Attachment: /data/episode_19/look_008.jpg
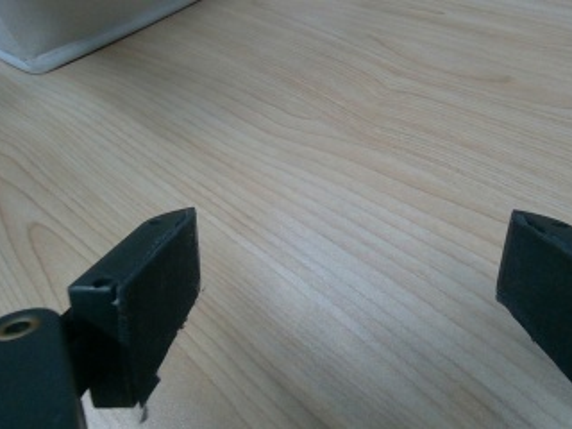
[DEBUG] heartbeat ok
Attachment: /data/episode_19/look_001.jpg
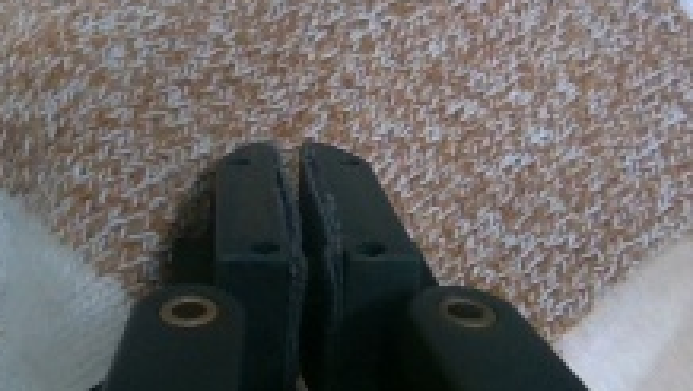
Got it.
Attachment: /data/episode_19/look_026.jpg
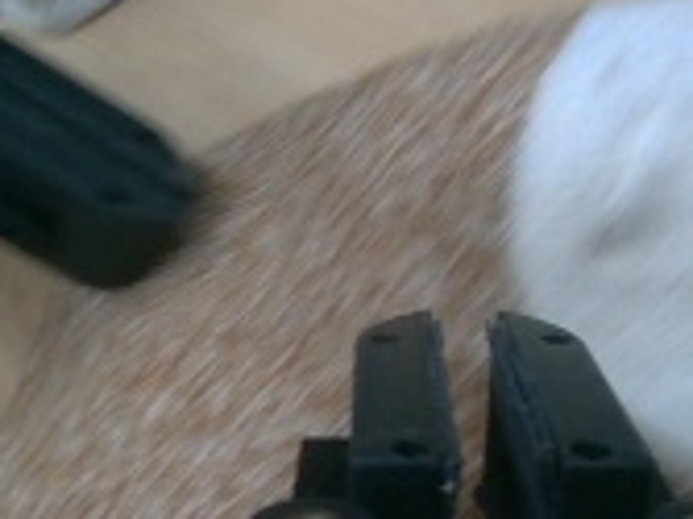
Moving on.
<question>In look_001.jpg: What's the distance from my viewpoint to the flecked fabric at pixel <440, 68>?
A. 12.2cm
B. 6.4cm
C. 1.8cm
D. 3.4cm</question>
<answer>A</answer>
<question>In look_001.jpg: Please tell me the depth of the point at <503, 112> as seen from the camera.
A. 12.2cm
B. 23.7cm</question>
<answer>A</answer>
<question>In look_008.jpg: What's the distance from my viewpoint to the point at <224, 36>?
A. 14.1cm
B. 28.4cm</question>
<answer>B</answer>
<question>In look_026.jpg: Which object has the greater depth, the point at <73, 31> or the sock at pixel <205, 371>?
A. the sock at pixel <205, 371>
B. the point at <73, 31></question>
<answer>B</answer>
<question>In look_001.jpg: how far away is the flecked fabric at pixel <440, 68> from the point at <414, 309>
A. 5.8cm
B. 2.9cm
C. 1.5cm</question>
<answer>A</answer>
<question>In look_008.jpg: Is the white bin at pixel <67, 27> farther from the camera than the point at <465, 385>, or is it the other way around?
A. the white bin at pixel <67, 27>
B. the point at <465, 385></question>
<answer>A</answer>
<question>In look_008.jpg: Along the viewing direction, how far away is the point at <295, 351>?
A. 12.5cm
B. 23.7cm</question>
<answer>A</answer>
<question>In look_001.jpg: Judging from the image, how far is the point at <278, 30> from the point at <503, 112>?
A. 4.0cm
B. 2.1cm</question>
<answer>A</answer>
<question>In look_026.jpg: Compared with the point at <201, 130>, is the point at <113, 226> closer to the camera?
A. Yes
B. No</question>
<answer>A</answer>
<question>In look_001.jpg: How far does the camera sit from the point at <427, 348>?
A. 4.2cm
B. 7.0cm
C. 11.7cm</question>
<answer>B</answer>
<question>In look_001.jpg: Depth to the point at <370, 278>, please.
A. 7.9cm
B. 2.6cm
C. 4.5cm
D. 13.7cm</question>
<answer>A</answer>
